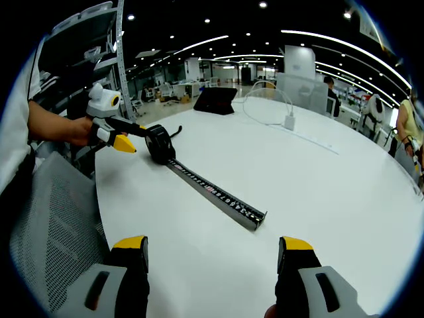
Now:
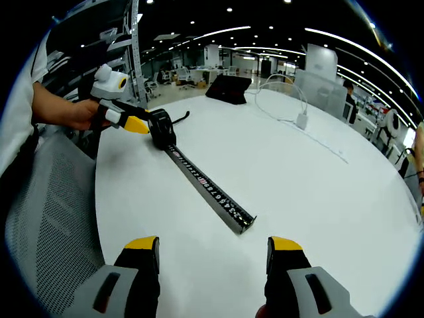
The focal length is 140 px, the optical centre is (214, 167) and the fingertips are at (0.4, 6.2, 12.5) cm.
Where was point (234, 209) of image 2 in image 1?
[245, 209]
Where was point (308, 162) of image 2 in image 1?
[302, 159]
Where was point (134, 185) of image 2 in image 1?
[140, 200]
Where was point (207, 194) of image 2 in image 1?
[216, 200]
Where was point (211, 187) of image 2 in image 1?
[219, 192]
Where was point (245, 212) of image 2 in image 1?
[255, 210]
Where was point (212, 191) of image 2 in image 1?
[221, 196]
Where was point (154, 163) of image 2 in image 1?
[155, 177]
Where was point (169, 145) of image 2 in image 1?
[169, 159]
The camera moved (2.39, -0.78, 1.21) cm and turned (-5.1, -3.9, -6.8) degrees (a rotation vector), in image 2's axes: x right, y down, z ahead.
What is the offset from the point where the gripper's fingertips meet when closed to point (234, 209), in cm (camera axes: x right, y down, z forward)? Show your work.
In image 1: (245, 209)
Lens distortion: small
Without the rotation = (245, 209) rotated by (5.1, 3.9, 6.8) degrees = (250, 200)
Parallax in x = 250 - 234 = 16 px
Pixels from centre = 250 - 214 = 36 px
Depth = (focal length * move right - pixels from centre * move ahead) / parallax = (140 * 2.39 - 36 * 1.21) / 16 = (334.6 - 43.56) / 16 = 291.04 / 16 = 18.2 cm
Right of the camera ≈ 2.7 cm
Down from the camera ≈ 5.6 cm
Offset = (right, down, depth) - fingertips = (2.7, 5.6, 18.2) - (0.4, 6.2, 12.5) = (2.3, -0.6, 5.7) cm
Between the fingers? no
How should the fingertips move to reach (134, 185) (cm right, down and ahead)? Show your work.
In image 1: (140, 200)
Lens distortion: too large to triangulate
Estimated depth ≈ 22.7 cm
Right of the camera ≈ -14.8 cm
Down from the camera ≈ 3.2 cm
Offset = (right, down, depth) - fingertips = (-14.8, 3.2, 22.7) - (0.4, 6.2, 12.5) = (-15.2, -3.0, 10.2) cm
Between the fingers? no
